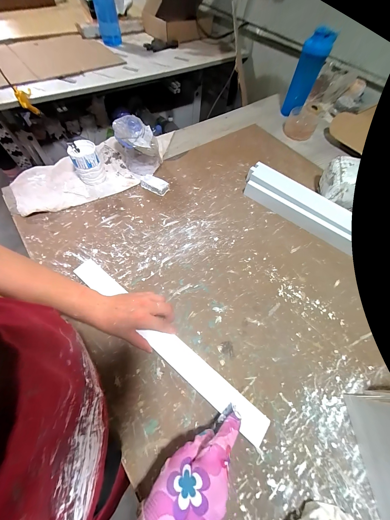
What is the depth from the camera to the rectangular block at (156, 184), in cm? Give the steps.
Edge pixels: (140, 177), (168, 190)
Actual size across the line of sight ≈ 8.5 cm
Size in pixels = √((168 - 140)² + (190 - 177)²) = 31 px
Focal length ≈ 200 px
Depth = focal length · actual size / size in pixels = 200 · 8.5 / 31 = 54.8 cm
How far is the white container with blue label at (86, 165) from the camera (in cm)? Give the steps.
Edge pixels: (77, 139), (97, 185)
Actual size across the line of sight ≈ 13.0 cm
Size in pixels = √((97 - 77)² + (185 - 139)²) = 50 px
Depth = focal length · actual size / size in pixels = 200 · 13.0 / 50 = 52.0 cm
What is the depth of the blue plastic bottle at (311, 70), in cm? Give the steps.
Edge pixels: (327, 27), (283, 116)
Actual size across the line of sight ≈ 33.2 cm
Size in pixels = √((327 - 283)² + (116 - 27)²) = 99 px
Depth = focal length · actual size / size in pixels = 200 · 33.2 / 99 = 67.1 cm
